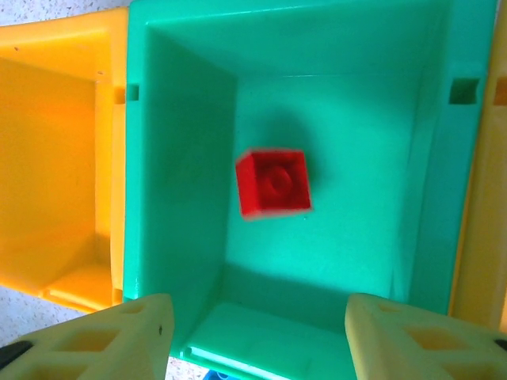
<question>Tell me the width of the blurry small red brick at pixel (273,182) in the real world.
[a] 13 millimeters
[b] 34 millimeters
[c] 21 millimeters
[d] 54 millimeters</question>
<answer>b</answer>
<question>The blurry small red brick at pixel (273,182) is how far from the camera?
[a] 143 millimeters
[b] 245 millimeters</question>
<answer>a</answer>
